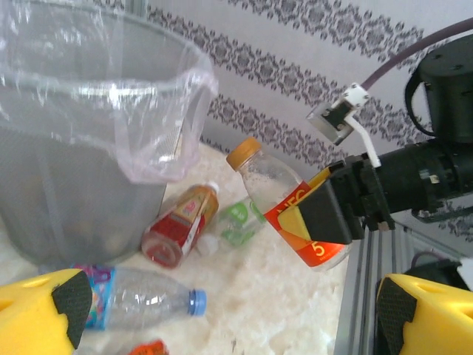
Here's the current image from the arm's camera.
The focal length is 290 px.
(1) Cutting a strip off one side of this photo to lose the orange-capped bottle at pixel x=267, y=183 but keep the gold-labelled bottle at pixel x=185, y=222, which side should I cut, left or right?
Solution: Right
(2) Which side of the orange-capped bottle at pixel x=267, y=183, right or left from the camera's view, can a gripper come in from sideways with no risk of bumping the gold-labelled bottle at pixel x=185, y=222?
Solution: Right
